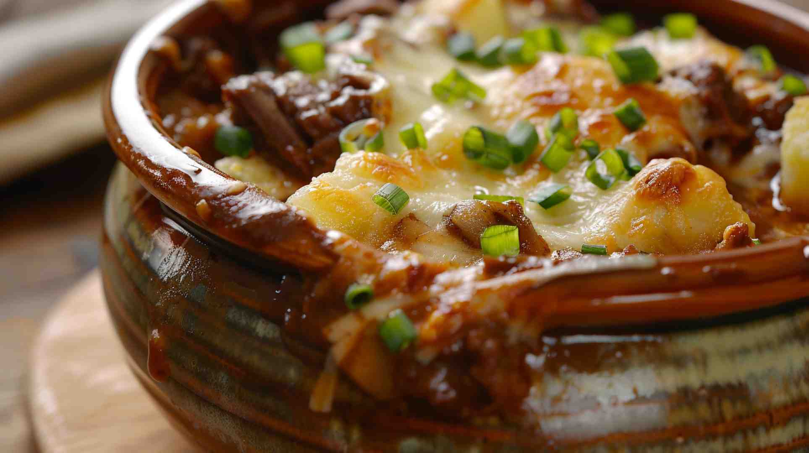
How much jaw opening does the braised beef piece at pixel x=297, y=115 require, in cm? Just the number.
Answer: 2.0
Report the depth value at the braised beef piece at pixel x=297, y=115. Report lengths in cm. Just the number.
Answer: 27.3
